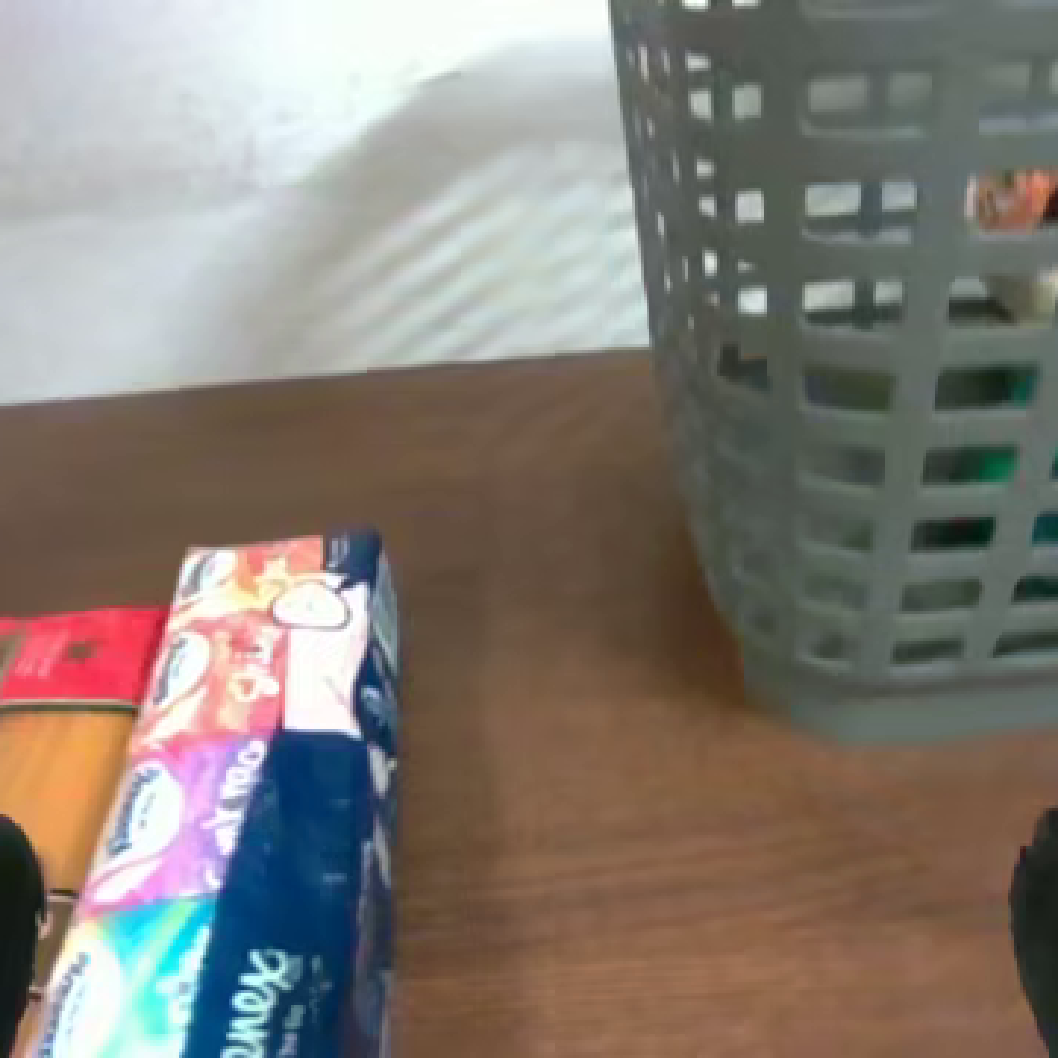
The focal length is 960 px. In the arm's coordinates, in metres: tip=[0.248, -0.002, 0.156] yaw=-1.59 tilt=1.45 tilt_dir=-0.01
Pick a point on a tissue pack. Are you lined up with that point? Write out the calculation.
Tissue pack: pixel (248, 794)
Spot straight below the gripper: below the image
Offset right in the image ≈ -0.089 m
Offset up in the image ≈ 0.112 m
Image right, in the arm's axes = (cos(yaw), sin(yaw)) = (cos(-1.59), sin(-1.59)) = (-0.019, -1.000)
Image up, in the arm's axes = (-sin(yaw), cos(yaw)) = (1.000, -0.019)
Move = offset right * image right + offset up * image up = -0.089 * (-0.019, -1.000) + 0.112 * (1.000, -0.019) = (0.114, 0.087) m
Goal = tip + move = (0.248, -0.002) + (0.114, 0.087) = (0.362, 0.085) m
Distance to move = sqrt(0.114^2 + 0.087^2) = 0.143 m
Lined up (within 0.02 m)? 0.143 >= 0.02, so no
